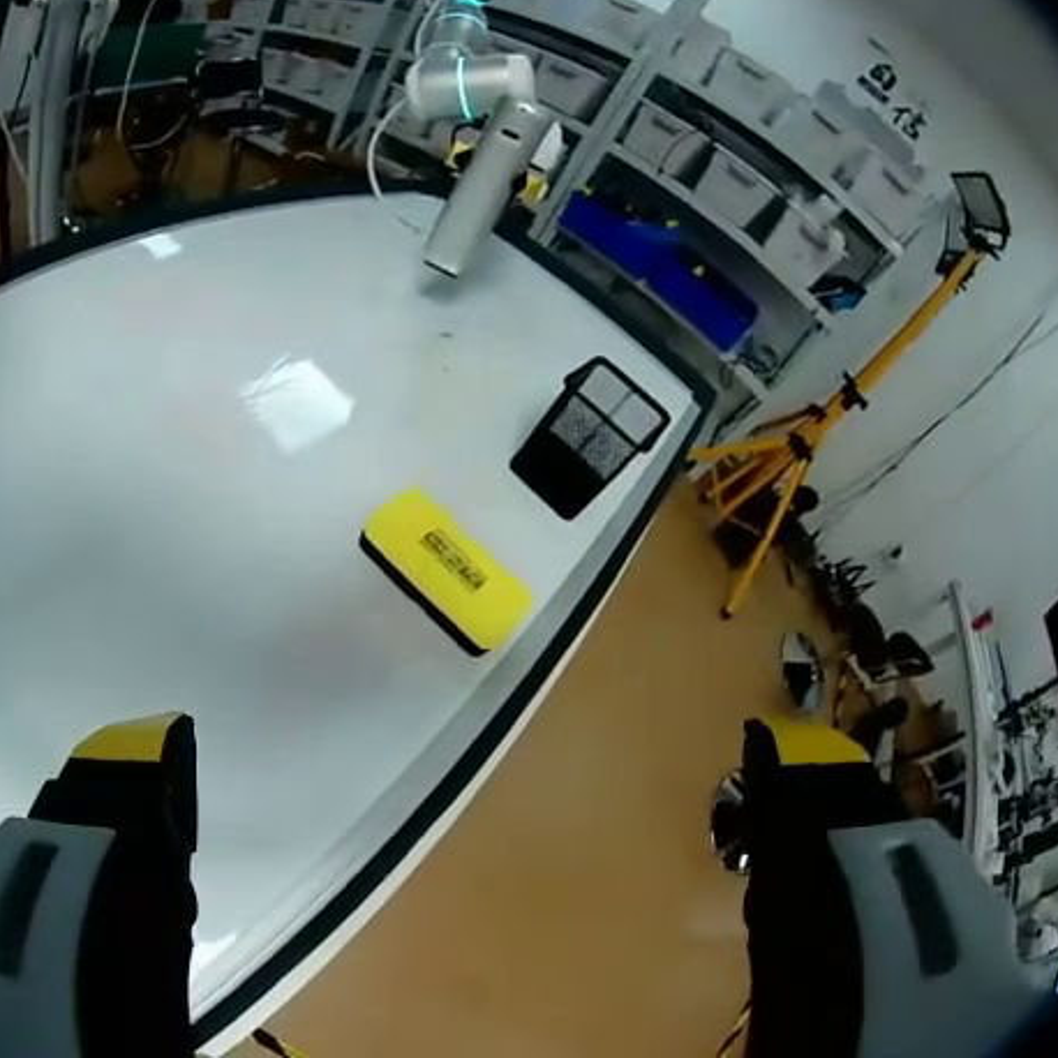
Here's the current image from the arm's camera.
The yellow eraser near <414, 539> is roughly 5.3 centimeters across.
